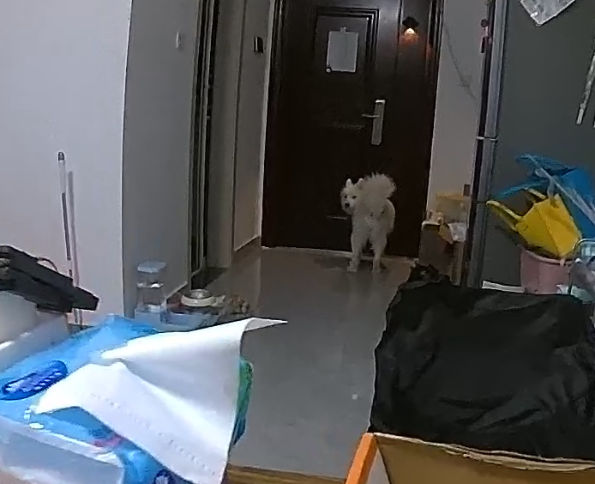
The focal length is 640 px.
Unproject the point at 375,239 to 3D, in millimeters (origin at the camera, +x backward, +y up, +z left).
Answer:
(-4227, 17, -509)

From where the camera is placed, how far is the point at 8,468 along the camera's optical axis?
0.252 metres

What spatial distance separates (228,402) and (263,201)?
14.637ft

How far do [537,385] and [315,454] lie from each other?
0.824 meters

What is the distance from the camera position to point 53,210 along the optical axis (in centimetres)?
260.0

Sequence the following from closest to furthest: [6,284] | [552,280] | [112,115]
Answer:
[6,284]
[552,280]
[112,115]

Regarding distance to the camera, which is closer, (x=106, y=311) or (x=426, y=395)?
(x=426, y=395)

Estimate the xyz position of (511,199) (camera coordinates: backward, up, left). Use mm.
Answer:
(-2542, 194, -870)

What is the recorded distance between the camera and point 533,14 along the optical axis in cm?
257.7

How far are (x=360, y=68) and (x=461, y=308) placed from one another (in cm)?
336.0

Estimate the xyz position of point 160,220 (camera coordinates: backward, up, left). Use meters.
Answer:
(-3.038, 0.113, 0.653)

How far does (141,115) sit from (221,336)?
2557 millimetres

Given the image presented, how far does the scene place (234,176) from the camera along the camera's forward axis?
405.0 centimetres

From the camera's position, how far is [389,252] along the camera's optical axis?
4599 mm

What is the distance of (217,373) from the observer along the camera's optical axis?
291 mm

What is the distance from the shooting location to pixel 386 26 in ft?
14.297

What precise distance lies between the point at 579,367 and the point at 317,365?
4.641 feet

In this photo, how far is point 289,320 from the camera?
10.272ft

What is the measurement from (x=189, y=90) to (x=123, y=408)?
3.146 metres

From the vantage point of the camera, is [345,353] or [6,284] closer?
[6,284]

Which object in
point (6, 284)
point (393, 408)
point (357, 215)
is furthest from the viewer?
point (357, 215)

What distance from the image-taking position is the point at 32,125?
2554mm

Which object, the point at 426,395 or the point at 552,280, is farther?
the point at 552,280
